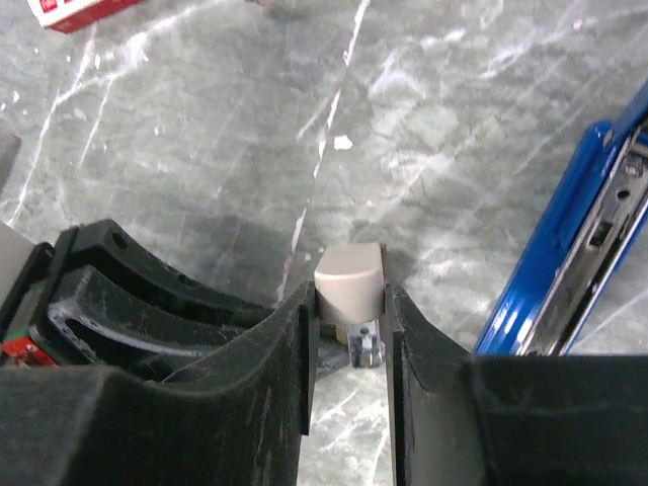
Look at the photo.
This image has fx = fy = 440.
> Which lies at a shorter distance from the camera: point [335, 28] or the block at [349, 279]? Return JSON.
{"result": "block at [349, 279]"}
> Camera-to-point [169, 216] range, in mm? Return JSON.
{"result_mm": 255}
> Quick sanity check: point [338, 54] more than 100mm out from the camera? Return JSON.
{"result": true}
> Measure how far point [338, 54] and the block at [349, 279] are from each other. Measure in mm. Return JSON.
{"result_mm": 114}
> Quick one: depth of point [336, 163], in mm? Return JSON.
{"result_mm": 207}
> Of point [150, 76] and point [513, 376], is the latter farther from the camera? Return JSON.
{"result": false}
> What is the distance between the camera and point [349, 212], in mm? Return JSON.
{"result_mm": 211}
